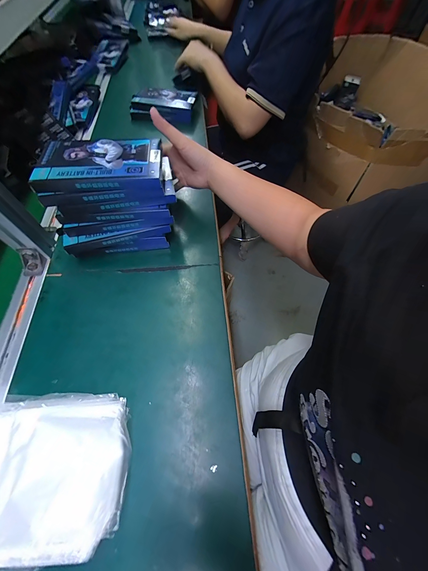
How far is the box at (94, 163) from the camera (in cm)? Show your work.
Edges: (32, 169), (160, 164)
Physical span: about 18.4 cm
Apparent span = sqrt((160 - 32)^2 + (169 - 164)^2) = 128 px
Focal length: about 220 px
Depth = focal length * physical span / apparent span = 220 * 18.4 / 128 = 31.6 cm
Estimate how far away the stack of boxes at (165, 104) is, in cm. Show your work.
Edges: (130, 101), (193, 108)
Physical span: about 17.7 cm
Apparent span = sqrt((193 - 130)^2 + (108 - 101)^2) = 63 px
Depth = focal length * physical span / apparent span = 220 * 17.7 / 63 = 61.8 cm
